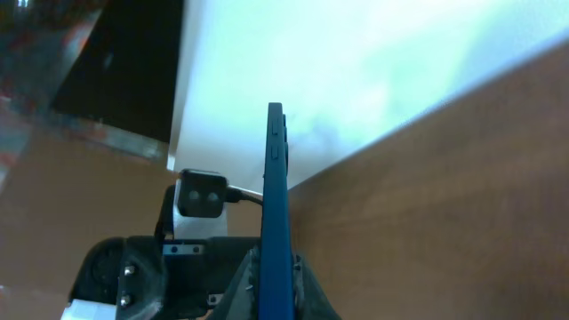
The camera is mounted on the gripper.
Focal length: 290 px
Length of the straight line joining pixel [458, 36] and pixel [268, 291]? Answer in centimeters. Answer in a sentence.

As the crow flies, pixel [458, 36] to pixel [268, 291] is 38.1 centimeters.

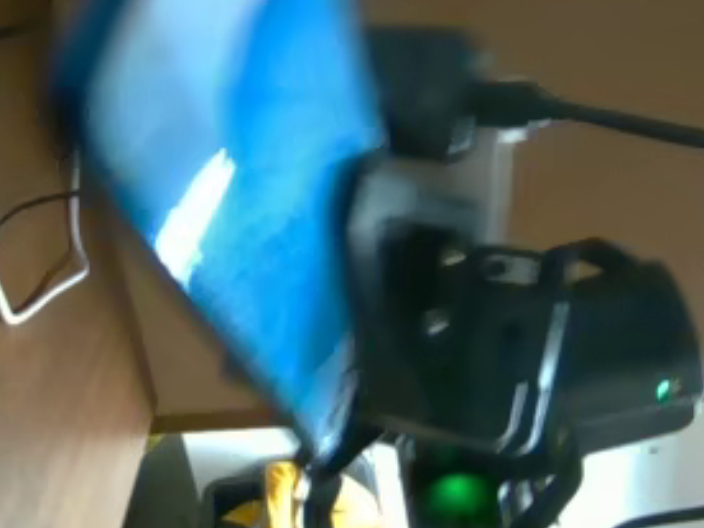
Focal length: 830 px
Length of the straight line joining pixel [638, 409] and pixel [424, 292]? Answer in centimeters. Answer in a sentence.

As the crow flies, pixel [638, 409] to pixel [424, 292] is 12.2 centimeters.

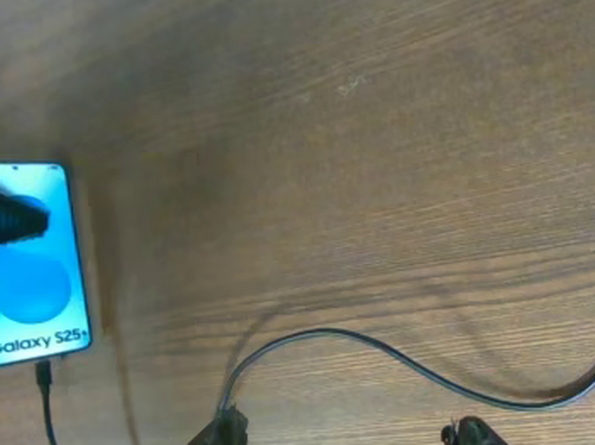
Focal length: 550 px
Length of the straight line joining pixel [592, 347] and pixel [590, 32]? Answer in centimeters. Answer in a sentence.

As the crow flies, pixel [592, 347] to pixel [590, 32] is 18.9 centimeters.

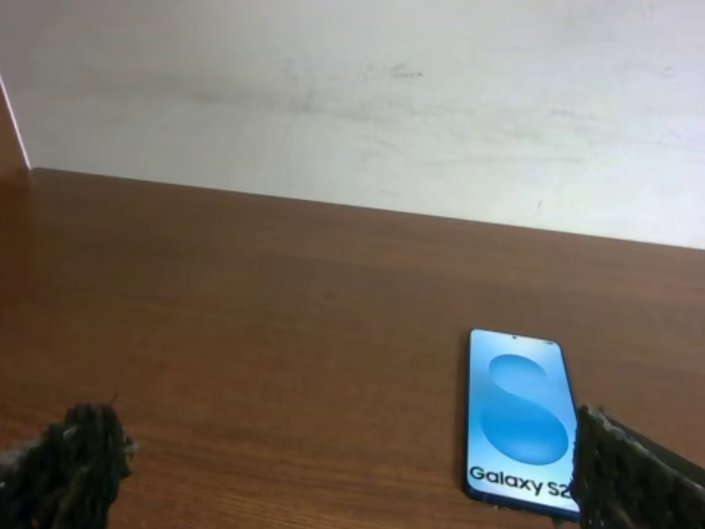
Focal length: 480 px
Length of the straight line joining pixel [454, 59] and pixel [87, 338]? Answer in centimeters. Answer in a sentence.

As the crow flies, pixel [454, 59] to pixel [87, 338] is 45.9 centimeters.

